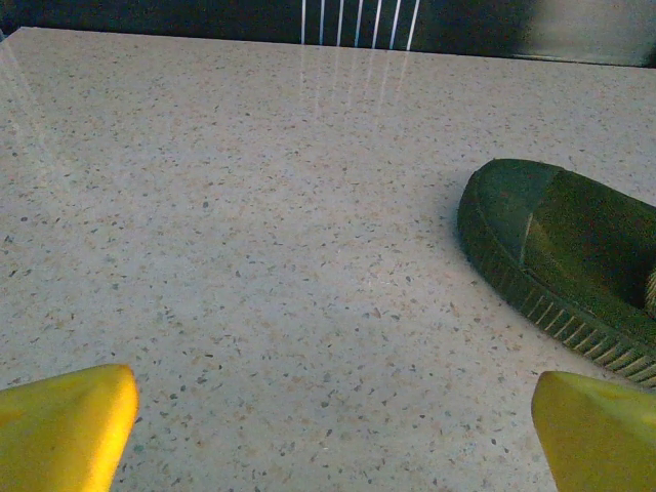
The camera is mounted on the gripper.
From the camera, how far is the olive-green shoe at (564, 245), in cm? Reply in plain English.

From where the picture was taken, the olive-green shoe at (564, 245) is about 19.2 cm away.

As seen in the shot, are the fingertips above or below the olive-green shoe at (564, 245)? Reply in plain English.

The fingertips appear below the olive-green shoe at (564, 245) in the shot.

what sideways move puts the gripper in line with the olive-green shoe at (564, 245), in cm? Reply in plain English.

With respect to the gripper tips, the lateral displacement of the olive-green shoe at (564, 245) is 11.1 cm to the right.

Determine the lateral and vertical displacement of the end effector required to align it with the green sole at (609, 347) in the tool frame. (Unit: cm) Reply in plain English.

Aligning the claw with the green sole at (609, 347) in the gripper's own frame takes 12.2 cm to the right and 4.7 cm down.

